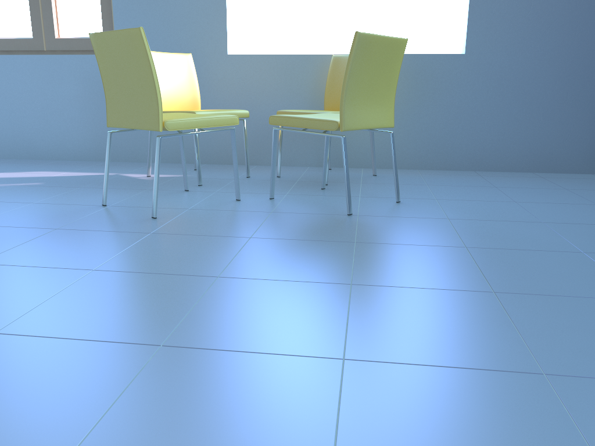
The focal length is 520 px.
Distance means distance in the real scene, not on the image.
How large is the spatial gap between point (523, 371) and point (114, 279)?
99cm

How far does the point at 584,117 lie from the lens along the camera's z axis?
10.2ft

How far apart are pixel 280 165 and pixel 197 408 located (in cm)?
225

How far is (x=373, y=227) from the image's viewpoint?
1890 millimetres

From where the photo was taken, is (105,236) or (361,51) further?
(361,51)

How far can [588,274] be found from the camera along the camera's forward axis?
1.41 m

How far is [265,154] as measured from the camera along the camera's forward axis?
11.3 ft

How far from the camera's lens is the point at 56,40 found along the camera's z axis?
350 cm

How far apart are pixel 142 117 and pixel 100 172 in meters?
1.31

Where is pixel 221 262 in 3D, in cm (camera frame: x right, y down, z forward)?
(-22, 11, 149)

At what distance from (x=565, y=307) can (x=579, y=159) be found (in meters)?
2.35

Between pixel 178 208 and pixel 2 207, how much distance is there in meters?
0.74

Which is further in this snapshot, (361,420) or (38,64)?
(38,64)

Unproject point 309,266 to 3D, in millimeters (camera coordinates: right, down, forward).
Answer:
(35, 123, 1461)

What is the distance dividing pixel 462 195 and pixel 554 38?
1.32 metres

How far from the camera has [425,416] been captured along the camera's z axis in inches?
30.9

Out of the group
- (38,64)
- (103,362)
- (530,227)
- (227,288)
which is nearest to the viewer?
(103,362)

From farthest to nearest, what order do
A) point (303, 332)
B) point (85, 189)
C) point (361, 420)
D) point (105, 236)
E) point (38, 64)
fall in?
point (38, 64) > point (85, 189) > point (105, 236) > point (303, 332) > point (361, 420)

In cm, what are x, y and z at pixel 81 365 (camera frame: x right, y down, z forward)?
(-39, 26, 92)

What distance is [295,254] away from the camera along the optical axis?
1570 millimetres

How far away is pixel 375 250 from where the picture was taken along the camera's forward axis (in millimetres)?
1617

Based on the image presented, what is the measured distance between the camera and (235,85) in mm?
3352

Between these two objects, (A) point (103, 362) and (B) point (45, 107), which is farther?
(B) point (45, 107)
